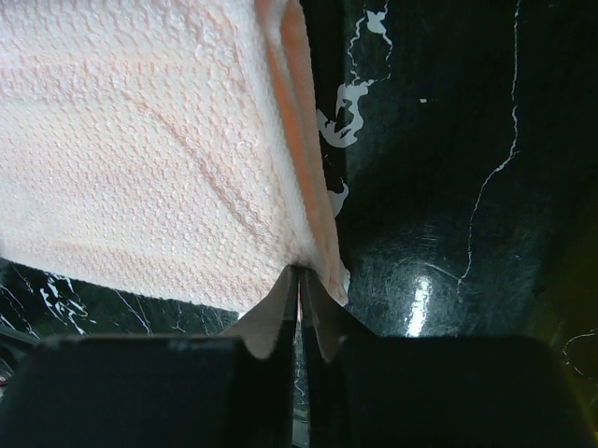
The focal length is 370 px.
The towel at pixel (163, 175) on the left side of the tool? Yep
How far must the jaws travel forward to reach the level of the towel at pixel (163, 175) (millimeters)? That'd be 26 mm.
